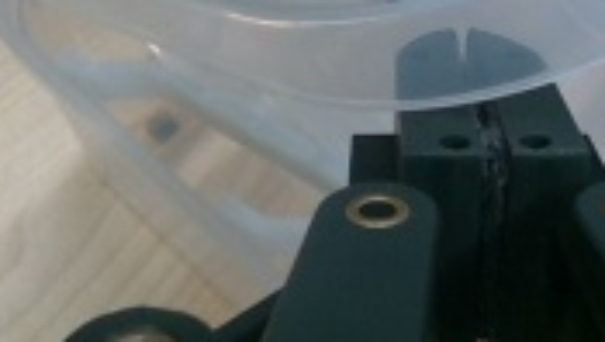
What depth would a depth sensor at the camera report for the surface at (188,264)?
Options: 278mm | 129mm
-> 278mm
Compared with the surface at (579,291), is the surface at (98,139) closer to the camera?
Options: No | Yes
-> No
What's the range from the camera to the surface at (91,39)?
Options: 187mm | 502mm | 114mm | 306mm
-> 306mm
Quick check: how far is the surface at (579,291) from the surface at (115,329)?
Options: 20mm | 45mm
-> 45mm
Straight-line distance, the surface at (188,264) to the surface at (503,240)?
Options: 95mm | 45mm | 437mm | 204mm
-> 204mm
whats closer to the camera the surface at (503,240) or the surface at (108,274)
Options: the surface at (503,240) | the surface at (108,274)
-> the surface at (503,240)
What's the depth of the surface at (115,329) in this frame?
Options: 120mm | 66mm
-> 66mm
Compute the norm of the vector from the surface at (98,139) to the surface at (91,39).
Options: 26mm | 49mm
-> 49mm
